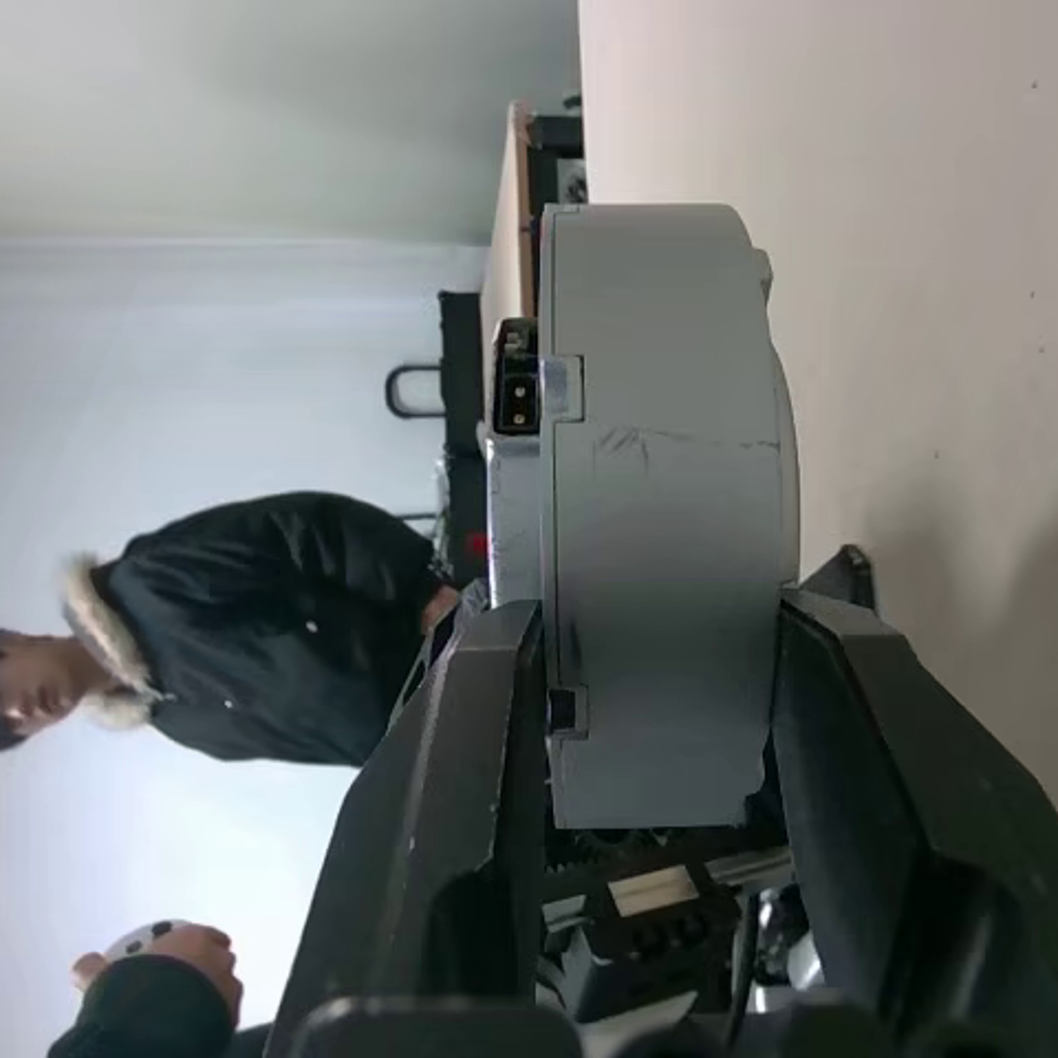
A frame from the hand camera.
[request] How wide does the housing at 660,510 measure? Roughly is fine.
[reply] 3 cm wide.
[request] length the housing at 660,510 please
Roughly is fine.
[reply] It comes to about 8 cm.
